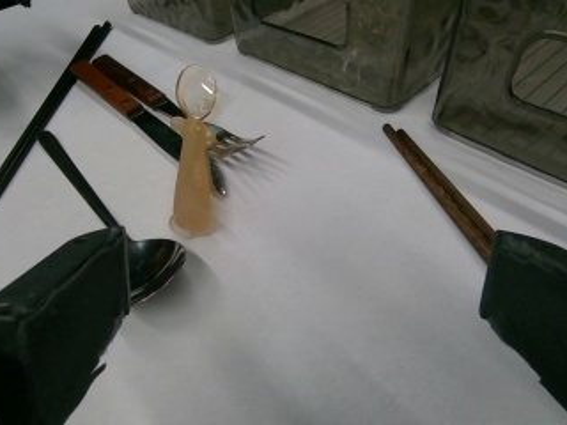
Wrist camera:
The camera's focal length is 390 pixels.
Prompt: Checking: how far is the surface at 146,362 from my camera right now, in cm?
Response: 14.6 centimetres

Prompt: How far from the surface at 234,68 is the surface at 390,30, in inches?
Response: 5.1 inches

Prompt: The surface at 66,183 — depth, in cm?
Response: 22.1 centimetres

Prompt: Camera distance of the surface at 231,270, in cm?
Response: 17.1 centimetres

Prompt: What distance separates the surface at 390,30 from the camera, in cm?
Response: 20.2 centimetres

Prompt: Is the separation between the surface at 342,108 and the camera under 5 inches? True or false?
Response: false

